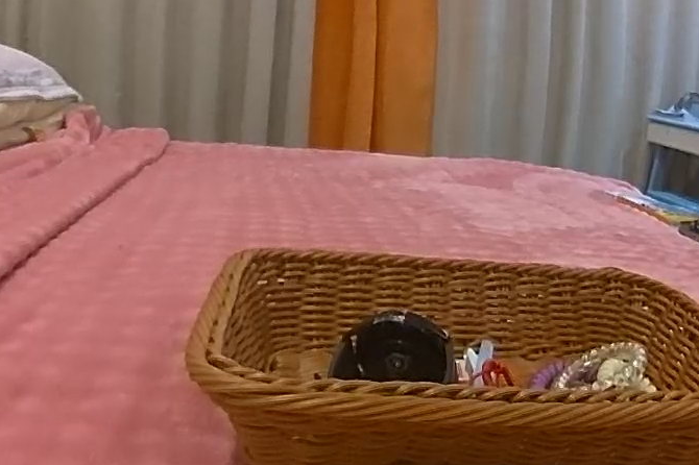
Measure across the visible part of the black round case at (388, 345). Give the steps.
Actual span ≈ 5.5 cm
Opposite edges: (337, 345), (452, 347)
Span in the image = √((452 − 337)² + (347 − 345)²) = 115 px
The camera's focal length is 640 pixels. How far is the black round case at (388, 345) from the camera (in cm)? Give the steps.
Distance = focal length × actual span ÷ span in the image = 640 × 5.5 ÷ 115 = 30.6 cm
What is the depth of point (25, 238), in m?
0.561
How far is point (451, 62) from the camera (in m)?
1.998
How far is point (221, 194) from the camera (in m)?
0.887
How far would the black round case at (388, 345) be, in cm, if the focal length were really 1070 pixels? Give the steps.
Distance = focal length × actual span ÷ span in the image = 1070 × 5.5 ÷ 115 = 51.2 cm
